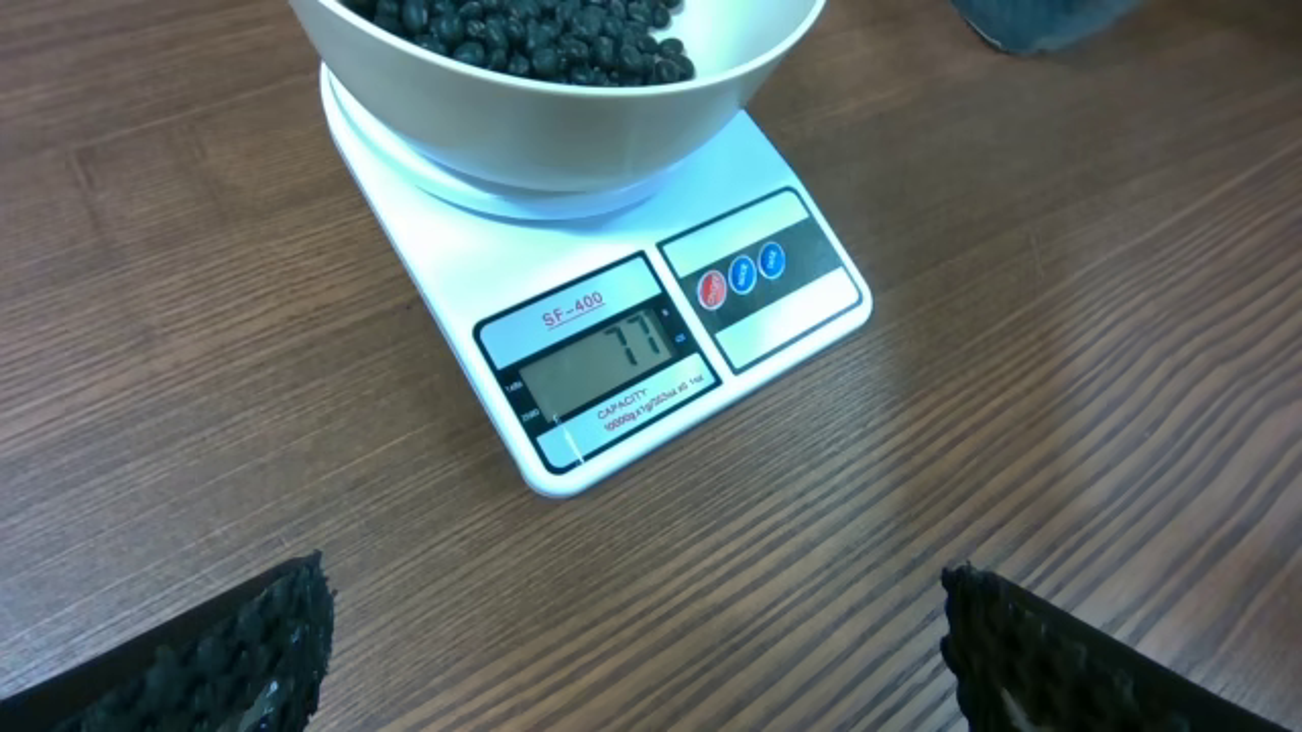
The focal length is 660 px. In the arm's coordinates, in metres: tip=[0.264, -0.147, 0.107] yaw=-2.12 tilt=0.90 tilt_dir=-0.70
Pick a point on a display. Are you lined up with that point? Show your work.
Display: at (621, 348)
Where the gripper would land, going straight down: (571, 635)
Error right in the picture ~ 0.009 m
Error up in the picture ~ 0.090 m
Picture right, in the arm's axes = (cos(yaw), sin(yaw)) = (cos(-2.12), sin(-2.12)) = (-0.522, -0.853)
Picture up, in the arm's axes = (-sin(yaw), cos(yaw)) = (0.853, -0.522)
Move = error right * picture right + error up * picture up = 0.009 * (-0.522, -0.853) + 0.090 * (0.853, -0.522) = (0.072, -0.055) m
Goal = tip + move = (0.264, -0.147) + (0.072, -0.055) = (0.336, -0.202) m
Length of the move = sqrt(0.072**2 + (-0.055)**2) = 0.091 m
Lined up (within 0.02 m)? 0.091 >= 0.02, so no
